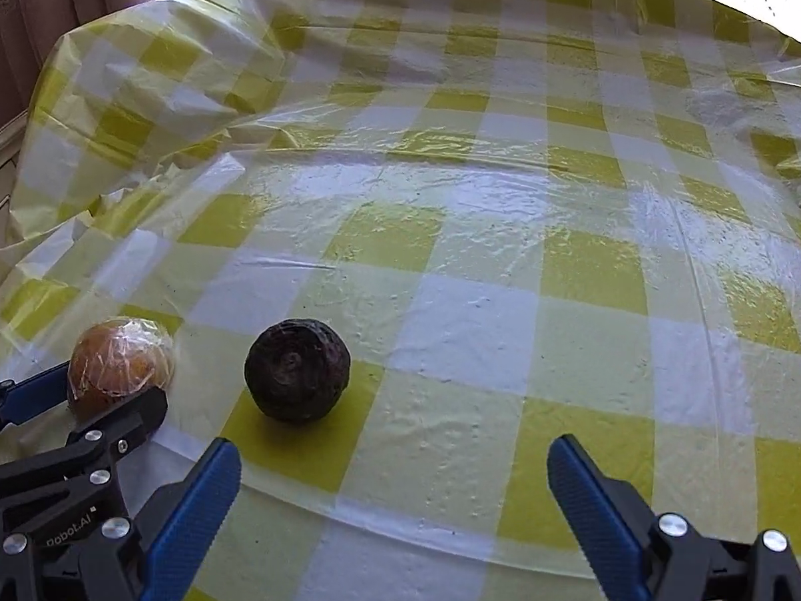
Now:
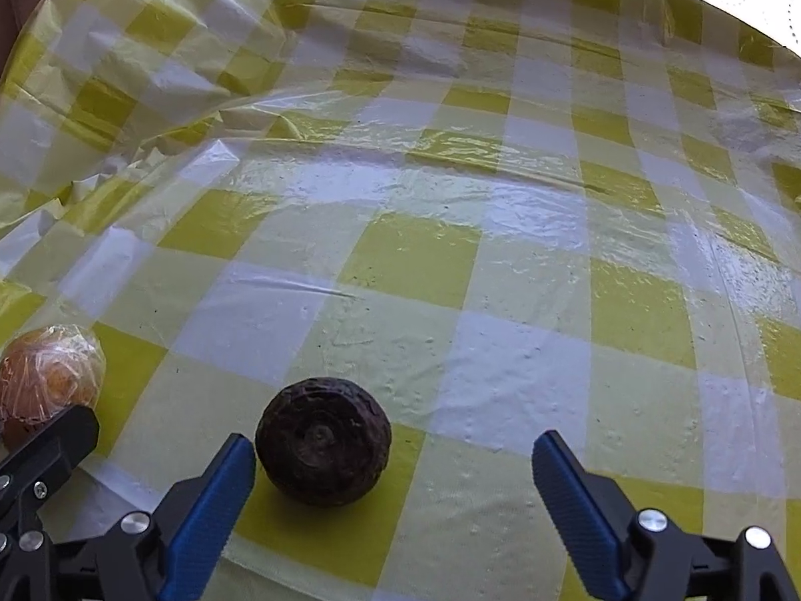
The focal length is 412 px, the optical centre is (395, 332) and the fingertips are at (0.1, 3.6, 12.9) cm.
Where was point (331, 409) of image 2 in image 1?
[300, 339]
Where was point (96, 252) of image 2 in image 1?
[123, 250]
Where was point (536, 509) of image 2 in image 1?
[480, 429]
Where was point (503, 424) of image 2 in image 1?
[452, 360]
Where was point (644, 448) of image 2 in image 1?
[590, 381]
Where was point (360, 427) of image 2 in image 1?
[321, 350]
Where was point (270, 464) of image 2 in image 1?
[255, 387]
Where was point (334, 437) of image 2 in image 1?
[302, 360]
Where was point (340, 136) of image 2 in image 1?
[332, 142]
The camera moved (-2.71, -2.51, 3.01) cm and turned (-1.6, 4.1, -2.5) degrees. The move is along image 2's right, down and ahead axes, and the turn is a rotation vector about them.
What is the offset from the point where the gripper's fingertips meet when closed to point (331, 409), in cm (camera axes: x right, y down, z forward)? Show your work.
Match in image 1: (300, 339)
Lens distortion: small
Without the rotation = (300, 339) rotated by (1.6, -4.1, 2.5) degrees = (268, 323)
Parallax in y = 323 - 409 = -86 px
Pixels from centre = 323 - 332 = -9 px
Depth = (focal length * move down - pixels from centre * move ahead) / parallax = (412 * (-2.51) - (-9) * 3.01) / (-86) = (-1034.12 - (-27.09)) / (-86) = -1007.03 / (-86) = 11.7 cm
Right of the camera = (x - centre x) * depth / focal length = (331 - 395) * 11.7 / 412 = -1.8 cm
Down from the camera = (y - centre y) * depth / focal length = (409 - 332) * 11.7 / 412 = 2.2 cm
From the fingertips = (right, down, depth) - fingertips = (-1.8, 2.2, 11.7) - (0.1, 3.6, 12.9) = (-1.9, -1.4, -1.2) cm
Would closing now pinch that exact spot? maybe
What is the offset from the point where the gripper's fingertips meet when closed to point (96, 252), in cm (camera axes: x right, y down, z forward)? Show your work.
Match in image 1: (123, 250)
Lens distortion: too large to triangulate
Depth: about 18.6 cm
Right of the camera: about -17.1 cm
Down from the camera: about -4.6 cm
From the fingertips = (right, down, depth) - fingertips = (-17.1, -4.6, 18.6) - (0.1, 3.6, 12.9) = (-17.2, -8.2, 5.7) cm
Would closing now pinch that exact spot? no
